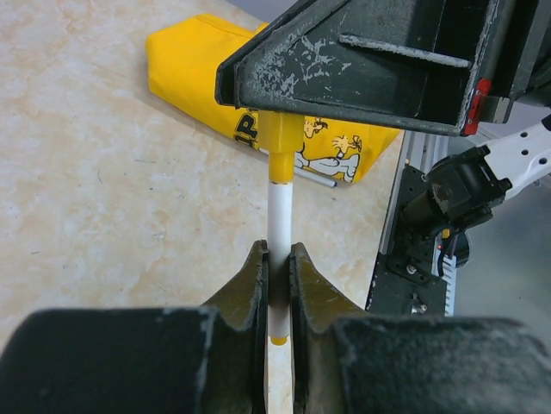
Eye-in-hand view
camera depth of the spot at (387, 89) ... 11.5 cm
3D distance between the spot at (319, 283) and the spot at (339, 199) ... 40.2 cm
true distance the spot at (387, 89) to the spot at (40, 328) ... 11.5 cm
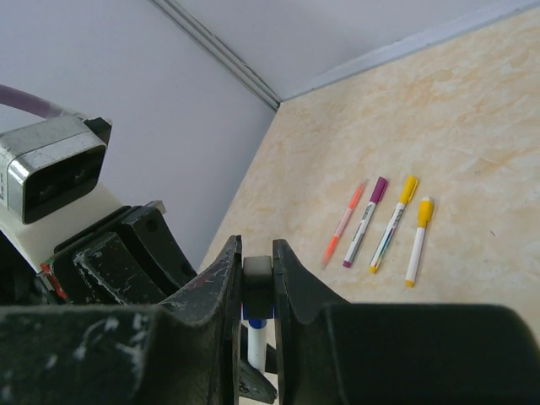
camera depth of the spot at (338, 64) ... 74.8 cm
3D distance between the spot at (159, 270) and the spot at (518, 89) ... 46.0 cm
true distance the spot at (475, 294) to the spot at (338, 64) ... 59.1 cm
